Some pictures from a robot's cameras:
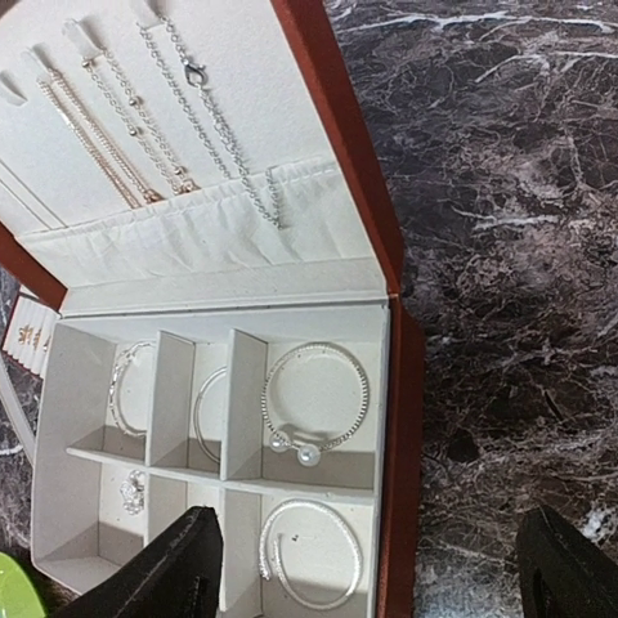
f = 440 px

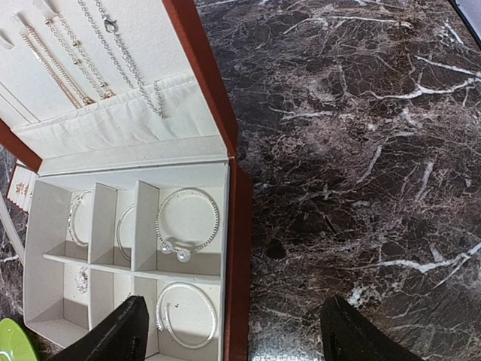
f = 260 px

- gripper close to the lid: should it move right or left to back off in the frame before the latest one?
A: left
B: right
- B
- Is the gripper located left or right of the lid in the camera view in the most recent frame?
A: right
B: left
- A
